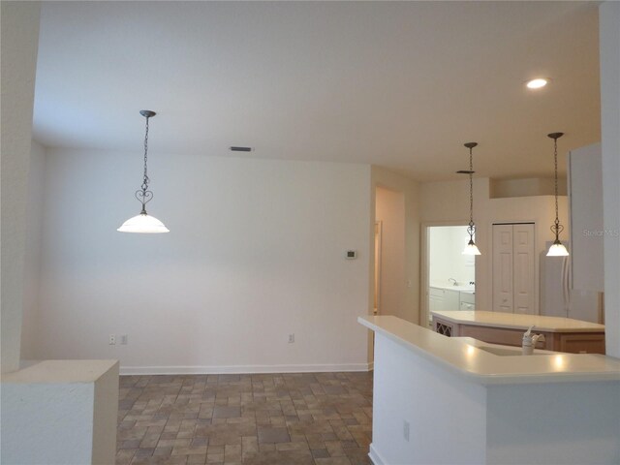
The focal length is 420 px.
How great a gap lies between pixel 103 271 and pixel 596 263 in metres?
5.29

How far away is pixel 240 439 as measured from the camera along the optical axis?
3527mm

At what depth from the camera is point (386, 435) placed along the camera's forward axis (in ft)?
9.70

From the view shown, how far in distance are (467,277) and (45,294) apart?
7.81m

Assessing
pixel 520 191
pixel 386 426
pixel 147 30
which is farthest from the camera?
pixel 520 191

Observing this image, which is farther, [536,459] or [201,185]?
[201,185]

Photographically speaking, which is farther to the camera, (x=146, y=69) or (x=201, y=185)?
(x=201, y=185)

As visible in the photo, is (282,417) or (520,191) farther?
(520,191)

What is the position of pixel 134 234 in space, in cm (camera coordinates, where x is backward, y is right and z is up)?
(-548, -232, -3)

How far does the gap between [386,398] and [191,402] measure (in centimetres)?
238

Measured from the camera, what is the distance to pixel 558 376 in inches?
66.9

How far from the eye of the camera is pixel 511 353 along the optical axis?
2988 mm

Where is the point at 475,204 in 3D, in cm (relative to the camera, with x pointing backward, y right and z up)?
(-689, 274, 46)

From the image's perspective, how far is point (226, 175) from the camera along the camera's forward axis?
5676 mm

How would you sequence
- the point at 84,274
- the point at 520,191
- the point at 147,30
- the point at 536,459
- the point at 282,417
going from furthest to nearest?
1. the point at 520,191
2. the point at 84,274
3. the point at 282,417
4. the point at 147,30
5. the point at 536,459

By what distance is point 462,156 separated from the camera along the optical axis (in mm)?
5391

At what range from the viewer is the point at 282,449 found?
3354 mm

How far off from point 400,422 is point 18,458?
7.00 feet

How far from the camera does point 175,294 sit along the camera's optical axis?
18.1 ft

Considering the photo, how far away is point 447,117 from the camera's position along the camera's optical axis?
3881mm

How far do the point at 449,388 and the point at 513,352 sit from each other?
117 cm

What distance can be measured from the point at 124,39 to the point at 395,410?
2959 millimetres

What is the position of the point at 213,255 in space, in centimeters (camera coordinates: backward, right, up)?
(-560, -130, -31)
